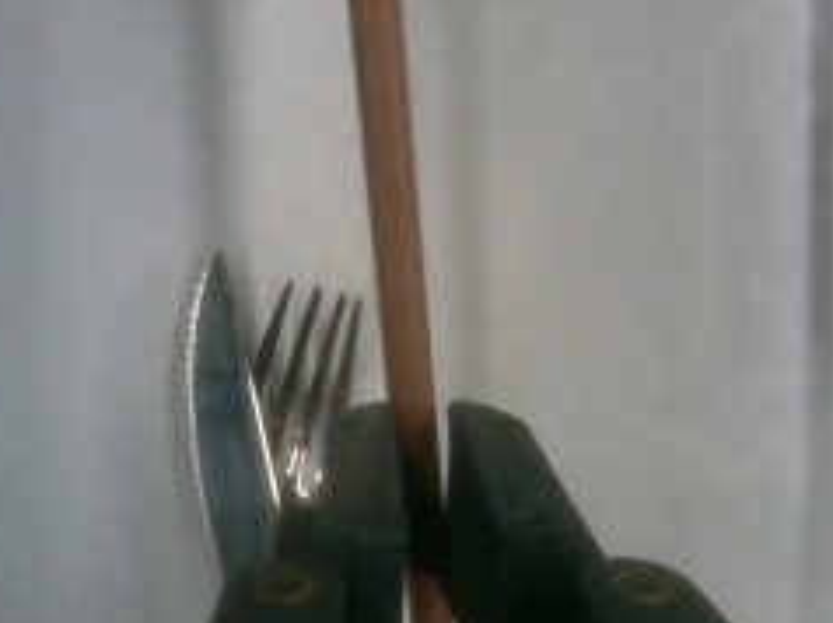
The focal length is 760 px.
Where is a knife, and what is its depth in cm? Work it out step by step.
Pixel: (225, 432)
Opposite edges: (189, 422), (257, 406)
Span in pixels = sqrt((257 - 189)^2 + (422 - 406)^2) = 70 px
Actual span ≈ 1.4 cm
Depth = focal length * actual span / span in pixels = 760 * 1.4 / 70 = 15.2 cm
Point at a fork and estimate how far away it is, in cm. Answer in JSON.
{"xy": [306, 404], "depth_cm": 16.1}
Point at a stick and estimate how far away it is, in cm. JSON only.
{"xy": [418, 404], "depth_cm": 9.0}
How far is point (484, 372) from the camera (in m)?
0.170
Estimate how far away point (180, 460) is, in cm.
15.6
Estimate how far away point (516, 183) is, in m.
0.171
